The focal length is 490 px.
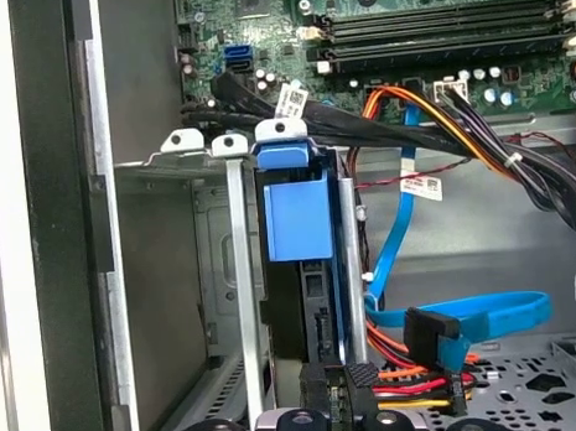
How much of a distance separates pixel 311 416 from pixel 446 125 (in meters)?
0.174

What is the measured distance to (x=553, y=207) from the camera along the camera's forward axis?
0.765 ft

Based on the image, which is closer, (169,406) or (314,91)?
(169,406)

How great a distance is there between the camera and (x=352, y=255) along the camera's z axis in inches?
6.90

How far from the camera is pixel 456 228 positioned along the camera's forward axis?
0.314 metres

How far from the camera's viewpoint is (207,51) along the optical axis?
30.8 cm

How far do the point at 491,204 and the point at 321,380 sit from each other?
21.2cm

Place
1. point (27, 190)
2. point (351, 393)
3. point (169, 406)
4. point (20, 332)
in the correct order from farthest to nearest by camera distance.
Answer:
point (20, 332), point (169, 406), point (27, 190), point (351, 393)

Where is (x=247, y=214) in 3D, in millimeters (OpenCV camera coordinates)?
(-14, 0, 172)

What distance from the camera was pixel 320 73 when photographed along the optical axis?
29.8cm

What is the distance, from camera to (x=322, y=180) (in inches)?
6.48

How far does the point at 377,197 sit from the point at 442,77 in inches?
3.33

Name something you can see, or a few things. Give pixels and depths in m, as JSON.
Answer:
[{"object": "disk", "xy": [301, 223], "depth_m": 0.166}]

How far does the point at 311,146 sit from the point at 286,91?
0.071 m

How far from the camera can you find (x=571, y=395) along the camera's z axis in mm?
245

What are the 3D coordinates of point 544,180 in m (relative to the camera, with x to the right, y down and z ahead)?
(0.126, -0.017, 0.236)

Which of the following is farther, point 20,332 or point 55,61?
point 20,332

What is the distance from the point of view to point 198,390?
27.3 cm
